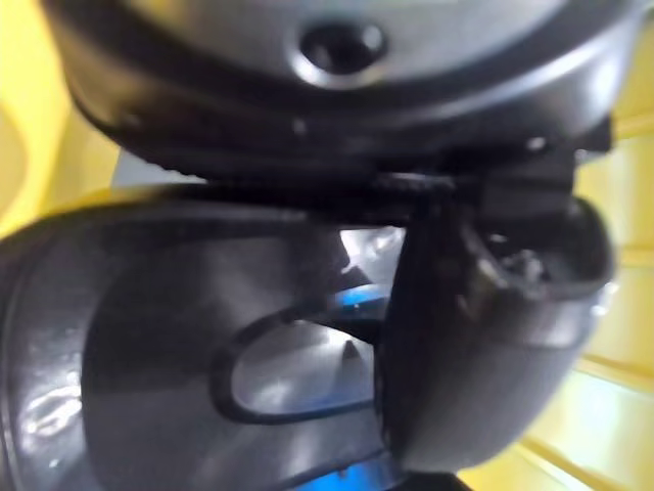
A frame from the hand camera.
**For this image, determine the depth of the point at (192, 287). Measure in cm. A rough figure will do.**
I'd estimate 8 cm.

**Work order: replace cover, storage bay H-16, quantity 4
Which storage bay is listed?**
H-16

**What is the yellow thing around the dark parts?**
Probably a plastic bin or crate

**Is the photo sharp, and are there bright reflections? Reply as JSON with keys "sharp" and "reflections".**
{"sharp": false, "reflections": true}

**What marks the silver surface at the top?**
A round, dark spot with a shiny rim

